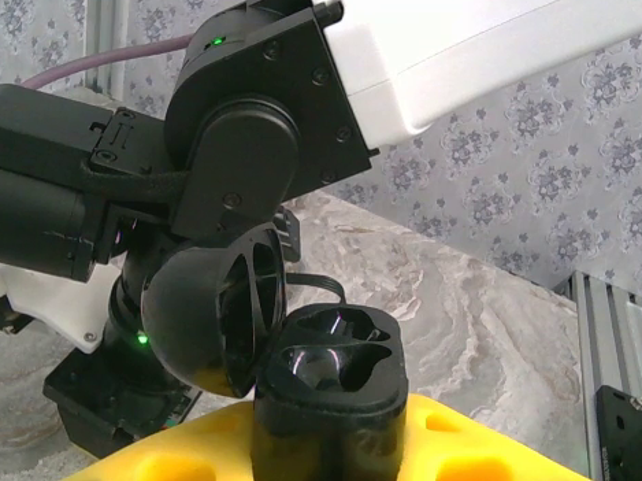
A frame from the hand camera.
Is point x=514, y=298 in front of point x=534, y=455, as seen from the camera?
No.
Can you tell if point x=505, y=378 is more than 1 metre away from the camera?
No.
Is point x=572, y=319 nearer to the camera than point x=321, y=354, or the other way round?
Point x=321, y=354.
